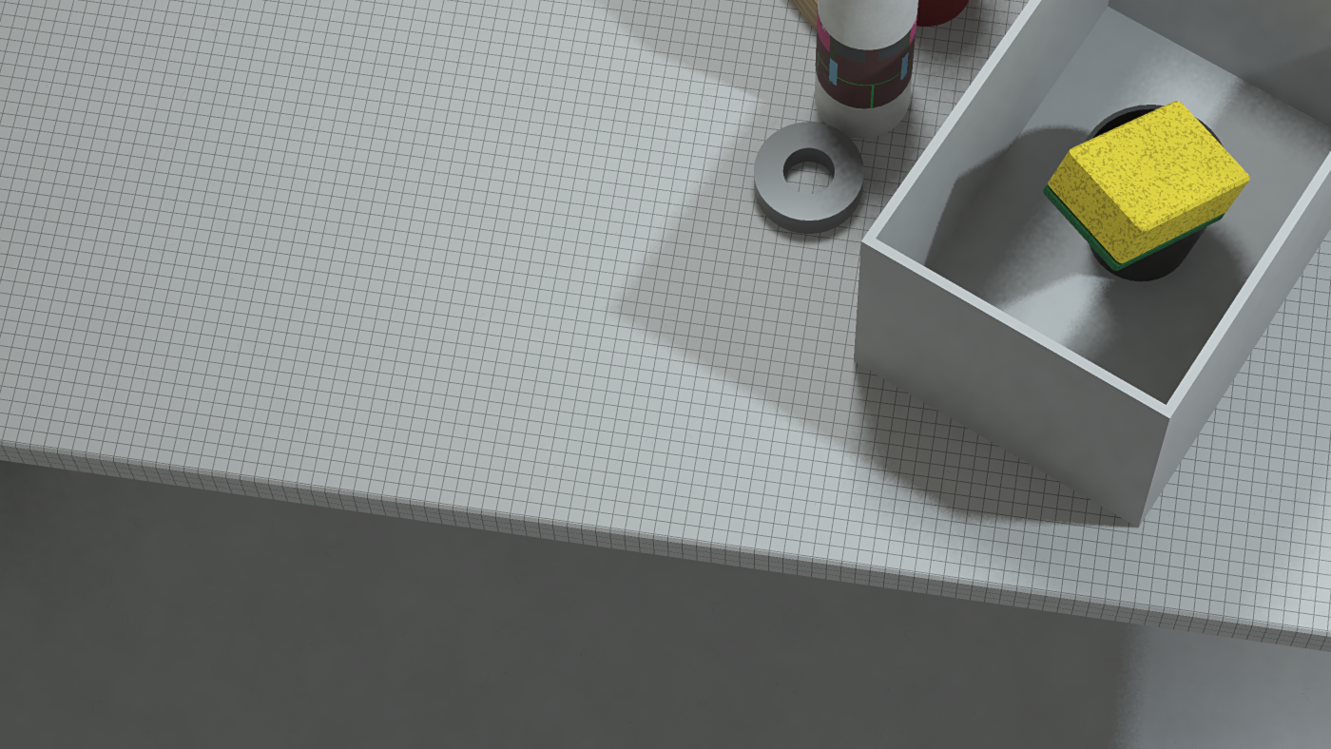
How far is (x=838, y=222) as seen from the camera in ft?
7.00

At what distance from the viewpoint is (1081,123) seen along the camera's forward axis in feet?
7.08

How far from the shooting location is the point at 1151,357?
2095mm

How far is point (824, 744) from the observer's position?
8.667ft

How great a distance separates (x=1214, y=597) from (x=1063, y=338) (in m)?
0.18

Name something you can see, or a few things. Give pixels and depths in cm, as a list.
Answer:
- sponge (1146, 184): 197.1 cm

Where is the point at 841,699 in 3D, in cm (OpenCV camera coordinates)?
(13.6, 25.0, 265.6)

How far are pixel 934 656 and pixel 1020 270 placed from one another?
0.62 metres

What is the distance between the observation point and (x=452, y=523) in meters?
2.09

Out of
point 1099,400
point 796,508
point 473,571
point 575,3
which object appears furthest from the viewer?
point 473,571

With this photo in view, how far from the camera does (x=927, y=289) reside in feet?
6.39

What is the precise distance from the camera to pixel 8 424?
6.887ft

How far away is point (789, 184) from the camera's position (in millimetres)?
2150

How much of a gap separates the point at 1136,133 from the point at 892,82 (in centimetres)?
17.6

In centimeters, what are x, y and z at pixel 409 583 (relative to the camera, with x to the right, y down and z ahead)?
(-20.0, 16.3, 270.2)

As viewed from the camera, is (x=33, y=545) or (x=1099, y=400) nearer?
(x=1099, y=400)

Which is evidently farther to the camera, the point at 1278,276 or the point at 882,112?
the point at 882,112

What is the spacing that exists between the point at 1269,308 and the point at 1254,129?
5.85 inches
